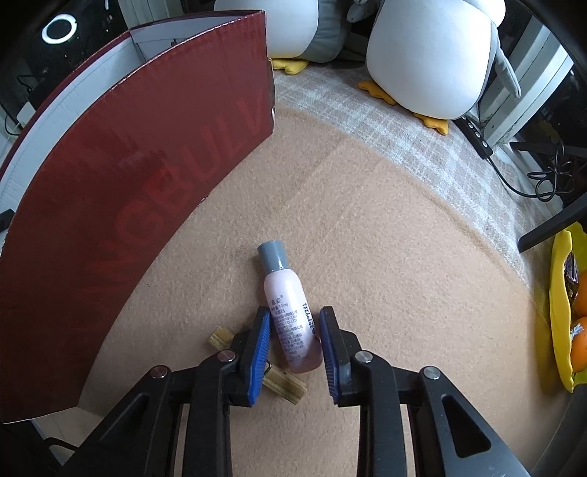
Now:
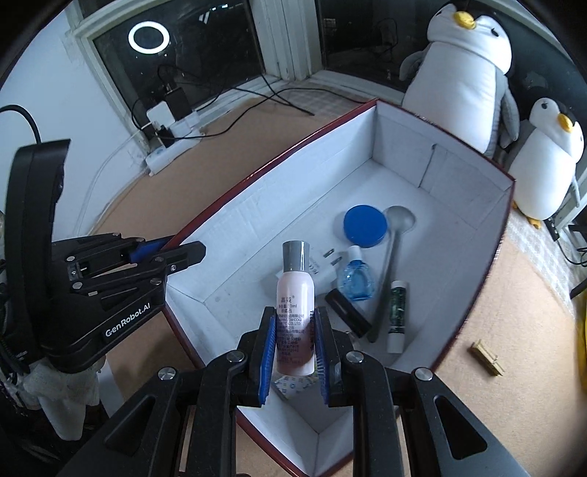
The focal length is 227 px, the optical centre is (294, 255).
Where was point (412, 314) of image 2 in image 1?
hidden
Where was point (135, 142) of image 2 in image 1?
[11, 143]
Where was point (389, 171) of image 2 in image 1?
hidden
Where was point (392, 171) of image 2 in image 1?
hidden
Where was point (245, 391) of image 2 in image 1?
on the gripper
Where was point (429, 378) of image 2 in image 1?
on the gripper
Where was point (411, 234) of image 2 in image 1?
hidden
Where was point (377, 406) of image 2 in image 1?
on the gripper
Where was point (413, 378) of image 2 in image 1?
on the gripper
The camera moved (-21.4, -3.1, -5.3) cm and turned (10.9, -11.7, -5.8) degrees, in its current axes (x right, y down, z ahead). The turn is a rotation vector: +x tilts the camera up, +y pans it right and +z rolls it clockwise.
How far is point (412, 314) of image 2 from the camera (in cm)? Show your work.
Match in image 1: hidden, so can't triangulate
Depth by eye ≈ 19.8 cm
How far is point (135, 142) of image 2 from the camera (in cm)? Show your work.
Match in image 1: (11, 143)
Lens distortion: too large to triangulate
Depth by eye ≈ 32.7 cm
